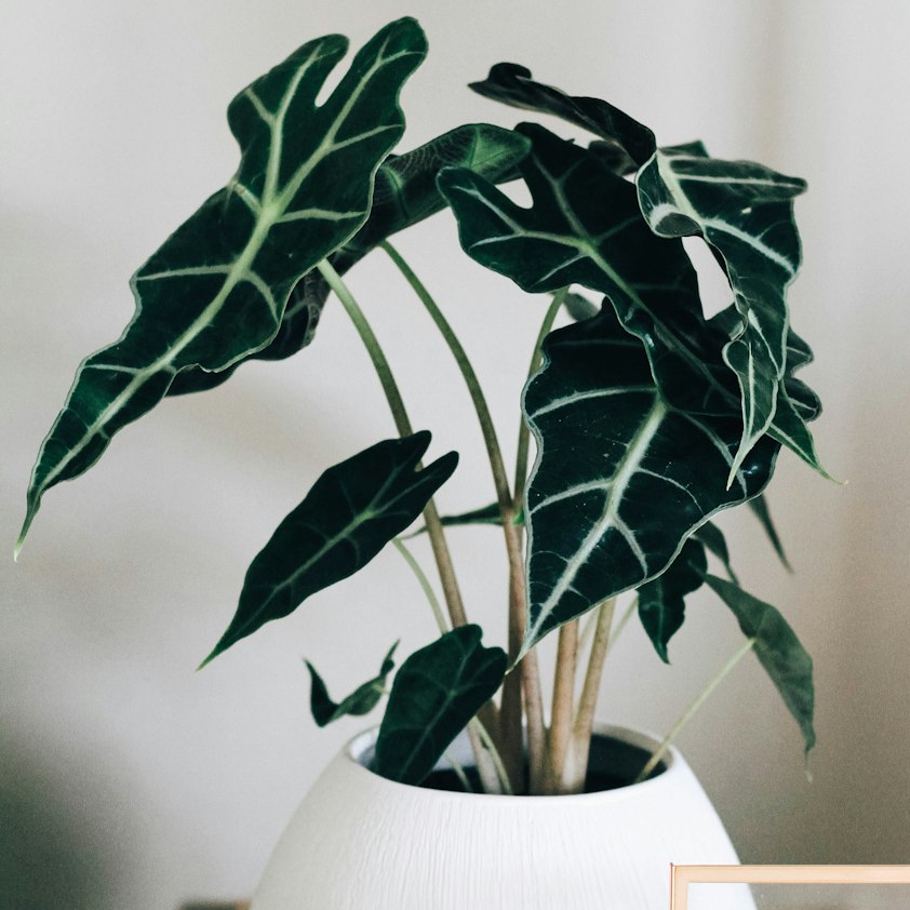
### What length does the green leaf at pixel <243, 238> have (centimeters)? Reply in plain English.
In real life, the green leaf at pixel <243, 238> is about 22.6 cm long.

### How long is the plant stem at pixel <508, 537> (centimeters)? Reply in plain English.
The span of the plant stem at pixel <508, 537> along its longest direction is 22.5 cm.

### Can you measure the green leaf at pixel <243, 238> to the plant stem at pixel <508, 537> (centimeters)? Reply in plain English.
Straight-line distance, the green leaf at pixel <243, 238> to the plant stem at pixel <508, 537>: 20.3 cm.

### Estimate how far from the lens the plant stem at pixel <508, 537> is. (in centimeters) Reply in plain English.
The camera is separated from the plant stem at pixel <508, 537> by 93.2 cm.

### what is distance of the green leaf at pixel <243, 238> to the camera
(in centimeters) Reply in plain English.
From the lens, the green leaf at pixel <243, 238> is about 78.0 cm away.

